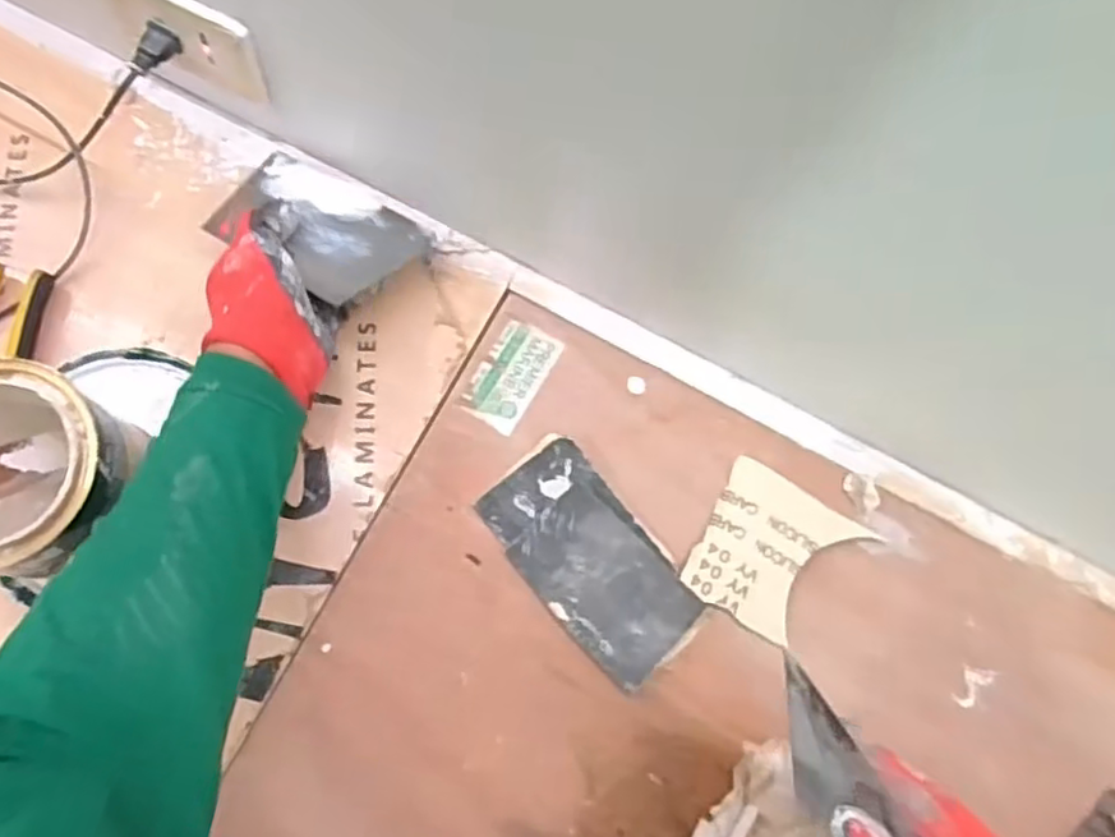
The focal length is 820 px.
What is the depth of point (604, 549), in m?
0.52
